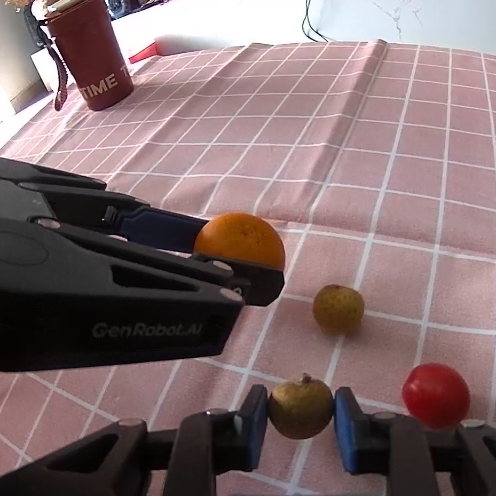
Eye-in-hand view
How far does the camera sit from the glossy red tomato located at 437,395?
14.7 cm
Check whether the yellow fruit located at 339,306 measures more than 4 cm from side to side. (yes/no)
no
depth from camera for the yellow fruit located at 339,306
17.8 cm
